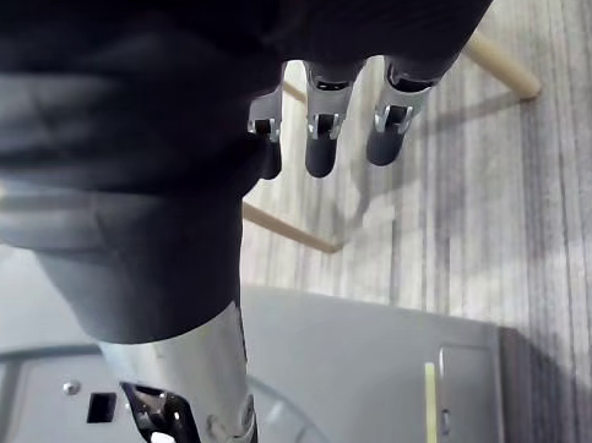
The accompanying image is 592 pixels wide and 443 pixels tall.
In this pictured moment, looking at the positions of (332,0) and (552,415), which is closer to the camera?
(332,0)

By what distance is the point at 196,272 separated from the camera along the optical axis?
0.168 feet

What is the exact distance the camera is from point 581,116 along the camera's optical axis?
435mm

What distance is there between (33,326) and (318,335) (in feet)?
0.623

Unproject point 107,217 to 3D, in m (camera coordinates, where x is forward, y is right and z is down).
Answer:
(0.043, -0.022, 0.000)

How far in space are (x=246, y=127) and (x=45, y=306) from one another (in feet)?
0.675

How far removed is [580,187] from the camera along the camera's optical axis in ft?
1.367

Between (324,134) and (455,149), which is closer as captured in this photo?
(324,134)

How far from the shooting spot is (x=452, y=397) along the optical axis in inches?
13.72

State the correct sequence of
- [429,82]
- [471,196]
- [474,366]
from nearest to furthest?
[429,82] < [474,366] < [471,196]

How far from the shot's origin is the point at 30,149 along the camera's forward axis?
0.130 ft

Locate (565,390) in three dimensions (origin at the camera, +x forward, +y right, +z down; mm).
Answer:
(375, 279, 176)

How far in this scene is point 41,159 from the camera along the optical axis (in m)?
0.040

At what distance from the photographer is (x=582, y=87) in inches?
17.38

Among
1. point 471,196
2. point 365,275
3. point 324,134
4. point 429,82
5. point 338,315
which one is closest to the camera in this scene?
point 429,82

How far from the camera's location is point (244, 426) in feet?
0.219

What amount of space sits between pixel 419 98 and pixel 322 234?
622mm

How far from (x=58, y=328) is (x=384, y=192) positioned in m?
0.549

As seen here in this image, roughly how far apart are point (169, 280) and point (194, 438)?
31 mm

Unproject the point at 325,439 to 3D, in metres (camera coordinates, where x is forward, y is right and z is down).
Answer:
(0.269, 0.023, 0.168)

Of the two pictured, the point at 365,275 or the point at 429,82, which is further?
the point at 365,275

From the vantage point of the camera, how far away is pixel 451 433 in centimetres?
33.6

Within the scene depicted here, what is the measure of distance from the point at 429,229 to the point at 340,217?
0.206 metres
